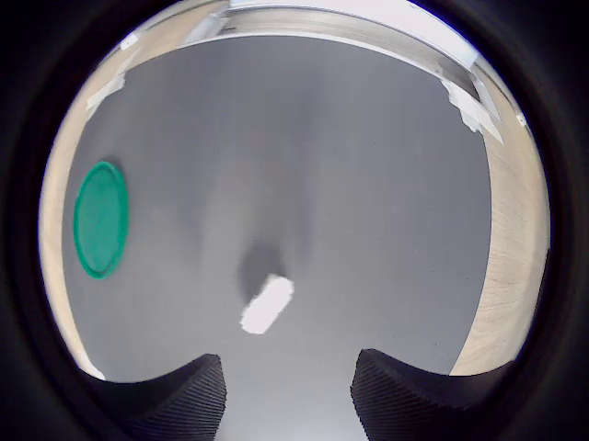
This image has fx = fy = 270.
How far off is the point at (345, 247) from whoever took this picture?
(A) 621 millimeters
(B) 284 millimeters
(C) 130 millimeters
C
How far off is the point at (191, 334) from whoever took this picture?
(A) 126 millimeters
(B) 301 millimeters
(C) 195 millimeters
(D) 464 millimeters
A
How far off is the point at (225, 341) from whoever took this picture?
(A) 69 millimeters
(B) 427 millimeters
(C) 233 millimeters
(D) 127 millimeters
D
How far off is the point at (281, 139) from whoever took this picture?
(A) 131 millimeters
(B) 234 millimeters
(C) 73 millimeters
A
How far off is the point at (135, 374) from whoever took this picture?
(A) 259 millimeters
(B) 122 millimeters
B
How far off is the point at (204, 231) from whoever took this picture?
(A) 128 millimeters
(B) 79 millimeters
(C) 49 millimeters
A
